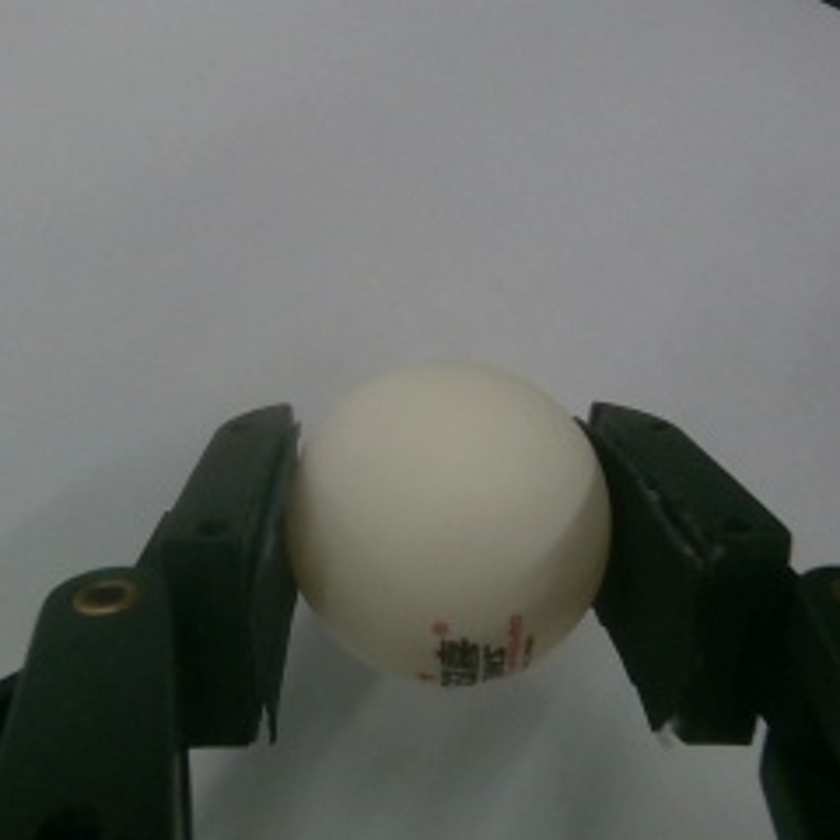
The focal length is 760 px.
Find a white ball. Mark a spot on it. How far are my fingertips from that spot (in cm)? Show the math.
Where the fingertips would meet: at (432, 470), depth ≈ 11.4 cm
White ball: at (446, 519), depth ≈ 6.8 cm
Ahead = object depth − fingertip depth = 6.8 − 11.4 = -4.6 cm
Right of the fingertips ≈ -0.3 cm
Down from the fingertips ≈ 0.1 cm
Total distance = √(ahead² + right² + down²) = √((-4.6)² + (-0.3)² + 0.1²) = 4.6 cm
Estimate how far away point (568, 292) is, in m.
0.177
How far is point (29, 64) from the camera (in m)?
0.190
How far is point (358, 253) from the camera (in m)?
0.173
